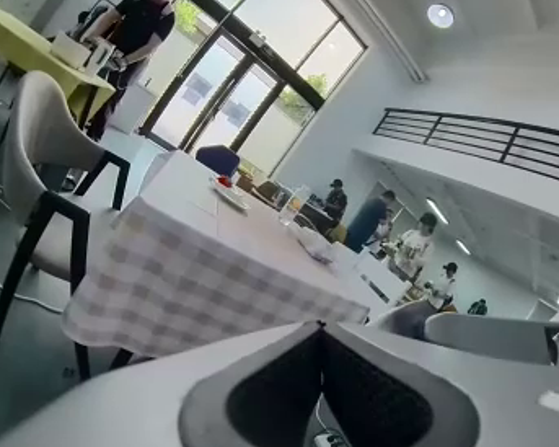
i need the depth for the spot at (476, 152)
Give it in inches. Close to 116 inches.
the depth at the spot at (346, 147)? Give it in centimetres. The spot at (346, 147) sits about 502 centimetres away.
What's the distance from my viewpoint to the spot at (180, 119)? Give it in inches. Somewhere near 163 inches.
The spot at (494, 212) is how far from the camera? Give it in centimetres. Looks like 323 centimetres.
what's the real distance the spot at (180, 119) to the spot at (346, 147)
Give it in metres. They're about 3.36 metres apart.
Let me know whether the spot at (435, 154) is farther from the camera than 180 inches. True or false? false
